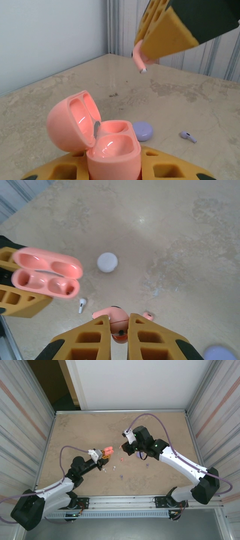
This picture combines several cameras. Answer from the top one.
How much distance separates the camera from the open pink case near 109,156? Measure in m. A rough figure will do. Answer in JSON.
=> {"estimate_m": 0.06}
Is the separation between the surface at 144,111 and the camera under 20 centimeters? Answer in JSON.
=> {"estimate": false}
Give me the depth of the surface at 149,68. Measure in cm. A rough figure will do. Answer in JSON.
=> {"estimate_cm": 71}
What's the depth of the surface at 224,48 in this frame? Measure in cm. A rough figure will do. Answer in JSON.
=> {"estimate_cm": 64}
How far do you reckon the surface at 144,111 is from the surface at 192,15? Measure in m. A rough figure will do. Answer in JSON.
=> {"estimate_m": 0.34}
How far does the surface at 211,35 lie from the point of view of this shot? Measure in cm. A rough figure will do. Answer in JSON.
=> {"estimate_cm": 13}
